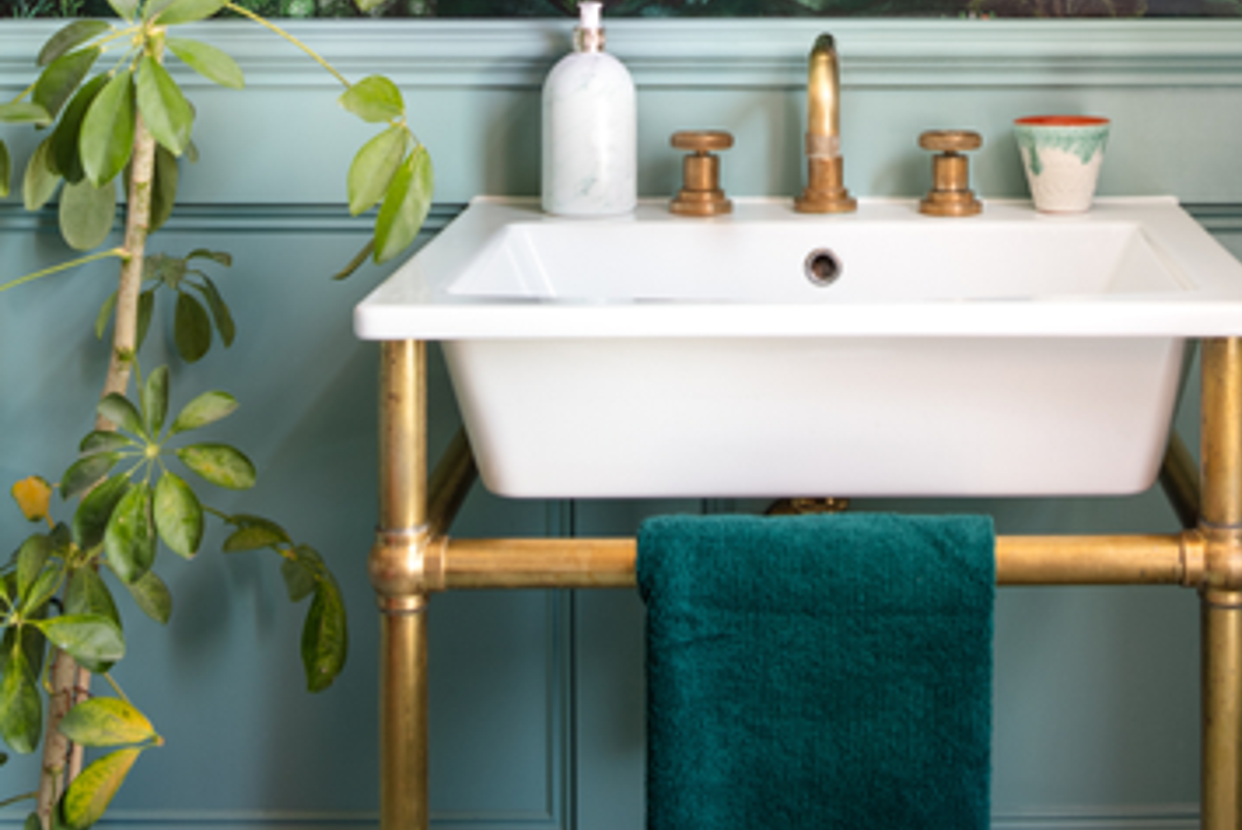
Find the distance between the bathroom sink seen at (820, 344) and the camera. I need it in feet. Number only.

5.2

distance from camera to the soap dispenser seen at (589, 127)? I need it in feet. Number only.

6.1

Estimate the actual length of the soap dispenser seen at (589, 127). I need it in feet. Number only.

0.6

